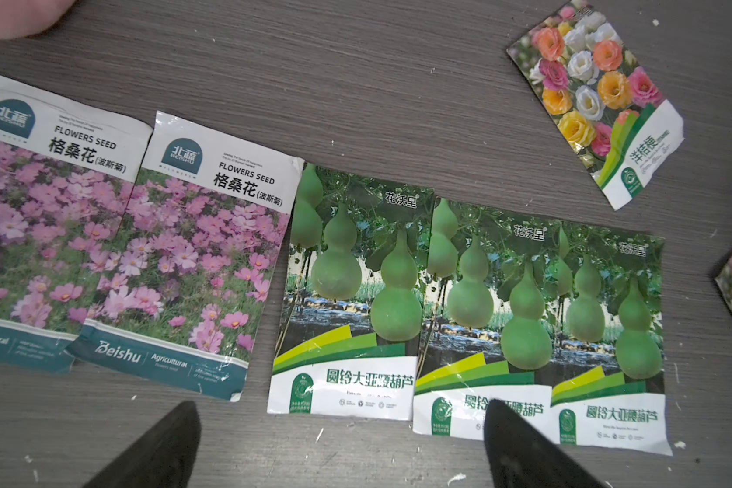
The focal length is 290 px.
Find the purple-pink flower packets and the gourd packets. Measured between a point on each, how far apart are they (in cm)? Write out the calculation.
Purple-pink flower packets: pixel (199, 255), depth ≈ 21.0 cm
Gourd packets: pixel (353, 296), depth ≈ 22.3 cm
Difference across the image ≈ 11.5 cm
Depth difference = 22.3 - 21.0 = 1.3 cm
Total distance = sqrt(difference across the image^2 + depth difference^2) = sqrt(11.5^2 + 1.3^2) = 11.6 cm
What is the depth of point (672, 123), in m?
0.28
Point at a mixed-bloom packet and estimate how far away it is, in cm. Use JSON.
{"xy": [594, 100], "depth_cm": 27.5}
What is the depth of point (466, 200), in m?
0.25
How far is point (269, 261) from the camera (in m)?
0.22
